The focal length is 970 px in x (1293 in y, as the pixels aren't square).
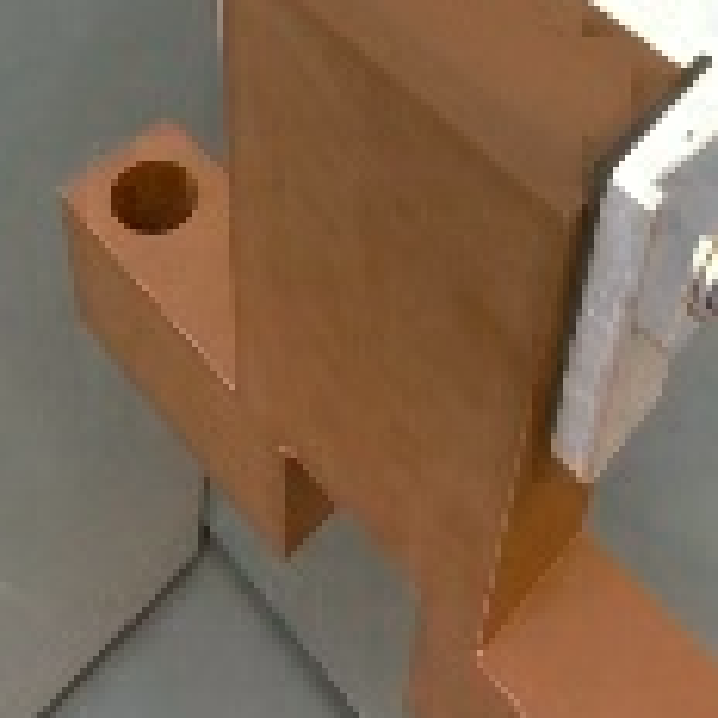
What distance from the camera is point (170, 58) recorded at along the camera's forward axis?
1.370 ft

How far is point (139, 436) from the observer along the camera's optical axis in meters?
0.41

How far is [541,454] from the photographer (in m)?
0.14

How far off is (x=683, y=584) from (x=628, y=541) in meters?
0.02

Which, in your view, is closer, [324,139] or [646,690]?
[324,139]

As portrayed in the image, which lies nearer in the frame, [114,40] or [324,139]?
[324,139]

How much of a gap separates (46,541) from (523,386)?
299 millimetres

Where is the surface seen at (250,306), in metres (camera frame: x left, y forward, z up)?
(0.020, 0.178, 0.007)

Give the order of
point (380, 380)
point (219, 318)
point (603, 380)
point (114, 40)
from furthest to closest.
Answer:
point (114, 40)
point (219, 318)
point (380, 380)
point (603, 380)

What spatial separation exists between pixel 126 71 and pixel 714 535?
0.27 metres

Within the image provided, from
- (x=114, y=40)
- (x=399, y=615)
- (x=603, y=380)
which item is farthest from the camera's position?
(x=114, y=40)

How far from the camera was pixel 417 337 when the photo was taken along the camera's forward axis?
144mm

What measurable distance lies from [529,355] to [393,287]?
0.082ft

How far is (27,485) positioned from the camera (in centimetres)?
38.2

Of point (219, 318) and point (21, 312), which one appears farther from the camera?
point (21, 312)

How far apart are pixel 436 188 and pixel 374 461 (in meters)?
0.05

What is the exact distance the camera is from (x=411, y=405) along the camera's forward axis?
153 millimetres

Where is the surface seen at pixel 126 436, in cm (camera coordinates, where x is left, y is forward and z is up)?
(9.7, 40.6, -2.5)

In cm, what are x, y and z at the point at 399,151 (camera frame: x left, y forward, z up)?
(-0.5, 13.2, 2.1)

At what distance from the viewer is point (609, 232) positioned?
117 millimetres

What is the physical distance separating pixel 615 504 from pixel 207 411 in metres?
0.18

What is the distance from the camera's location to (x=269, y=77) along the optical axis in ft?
0.48

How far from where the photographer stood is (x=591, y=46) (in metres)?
0.13
